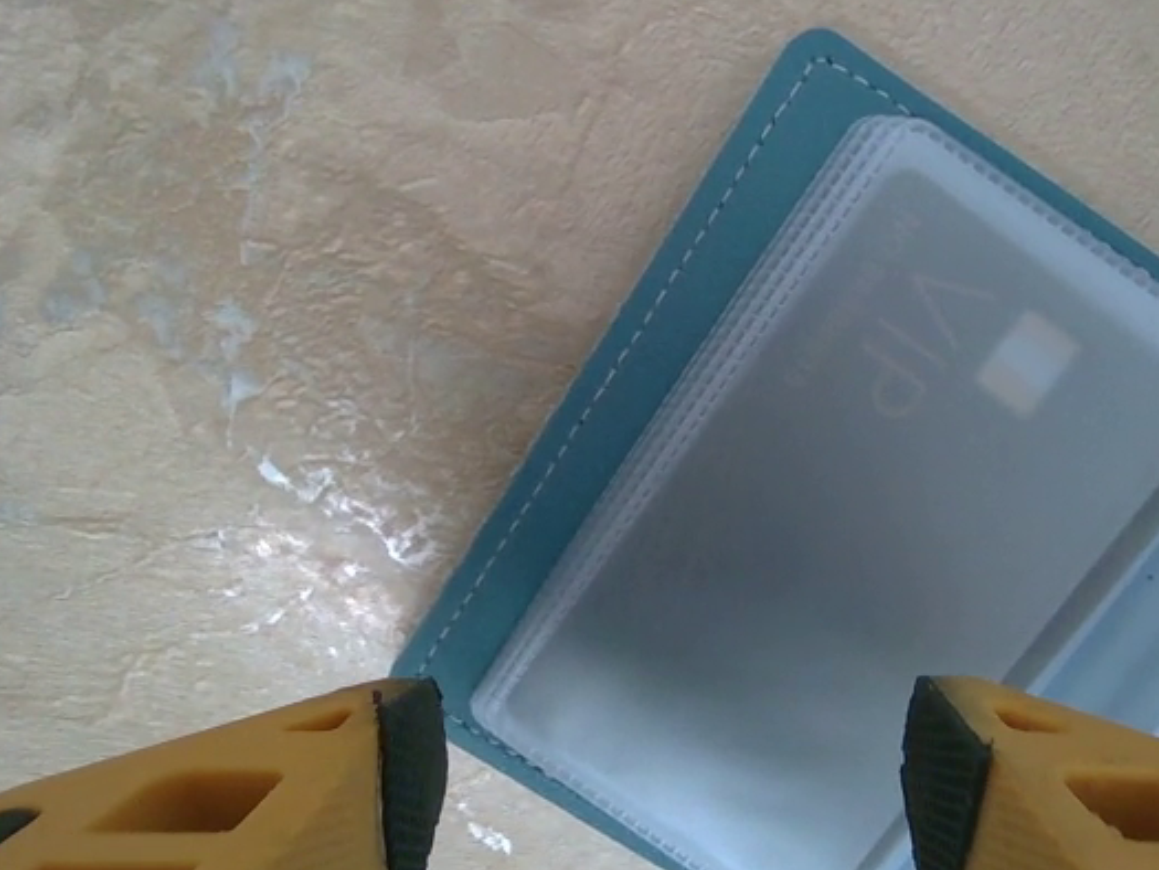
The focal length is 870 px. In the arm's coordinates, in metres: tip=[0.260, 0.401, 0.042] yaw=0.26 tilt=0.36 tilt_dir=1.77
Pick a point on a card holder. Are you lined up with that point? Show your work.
Card holder: at (941, 431)
Going straight down, the gripper lands at: (671, 646)
Offset right in the image ≈ 0.034 m
Offset up in the image ≈ 0.029 m
Image right, in the arm's axes = (cos(yaw), sin(yaw)) = (cos(0.26), sin(0.26)) = (0.966, 0.257)
Image up, in the arm's axes = (-sin(yaw), cos(yaw)) = (-0.257, 0.966)
Move = offset right × image right + offset up × image up = 0.034 × (0.966, 0.257) + 0.029 × (-0.257, 0.966) = (0.025, 0.037) m
Goal = tip + move = (0.260, 0.401) + (0.025, 0.037) = (0.285, 0.438) m
Distance to move = √(0.025² + 0.037²) = 0.045 m
Lined up (within 0.02 m)? 0.045 ≥ 0.02, so no
